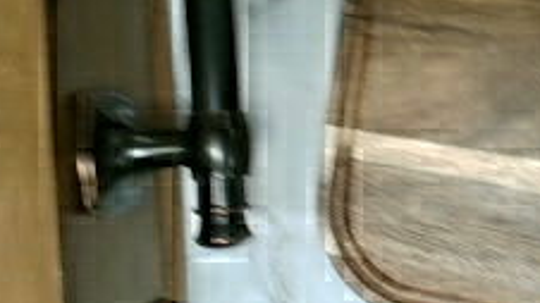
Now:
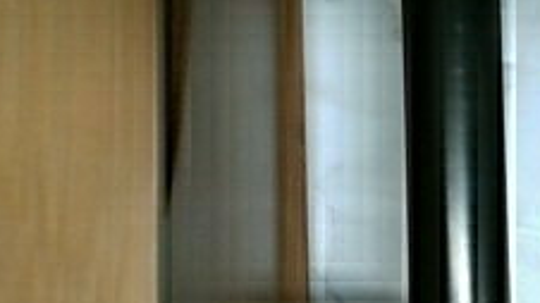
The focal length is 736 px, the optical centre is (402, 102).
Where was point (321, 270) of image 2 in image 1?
[182, 97]
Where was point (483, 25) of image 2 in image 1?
out of view
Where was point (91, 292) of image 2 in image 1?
[19, 31]
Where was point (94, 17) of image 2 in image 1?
out of view
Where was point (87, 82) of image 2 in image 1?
out of view
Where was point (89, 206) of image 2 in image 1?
out of view
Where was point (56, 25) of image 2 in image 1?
out of view
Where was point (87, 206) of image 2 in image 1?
out of view
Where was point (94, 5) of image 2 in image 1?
out of view
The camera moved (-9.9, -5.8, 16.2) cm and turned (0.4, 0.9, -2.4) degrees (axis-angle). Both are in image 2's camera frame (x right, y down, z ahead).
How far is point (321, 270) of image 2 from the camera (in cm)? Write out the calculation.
In image 1: (182, 97)
Lens distortion: small
Corrected for the turn = (182, 97) rotated by (-0.4, -0.9, 2.4) degrees = (170, 93)
Shift in y = 93 - 270 = -177 px
Pixels from centre = 93 - 102 = -9 px
Depth = (focal length · move down - pixels from centre · move ahead) / shift = (736 · (-5.8) - (-9) · 16.2) / (-177) = (-4268.8 - (-145.8)) / (-177) = -4123 / (-177) = 23.3 cm
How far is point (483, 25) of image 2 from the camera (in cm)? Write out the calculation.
In image 1: out of view, so can't triangulate
Depth ≈ 15.4 cm
